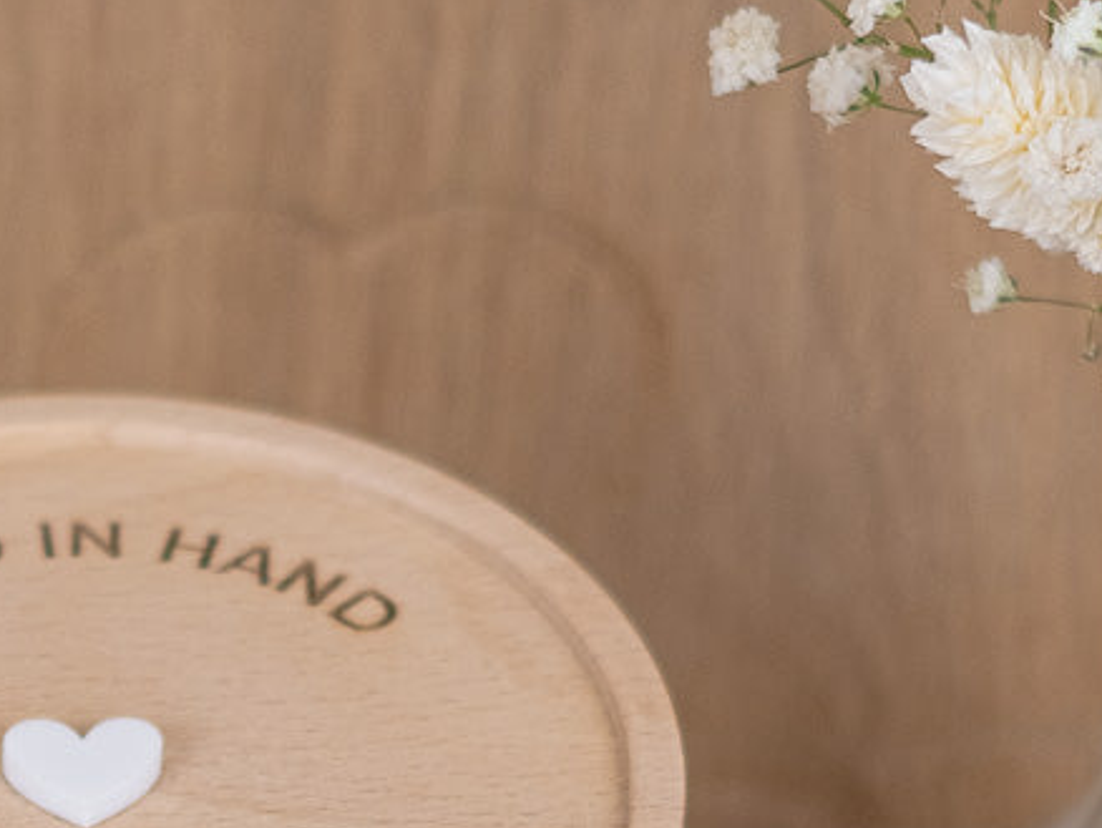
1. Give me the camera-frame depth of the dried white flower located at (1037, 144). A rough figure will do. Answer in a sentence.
That's 0.54 metres.
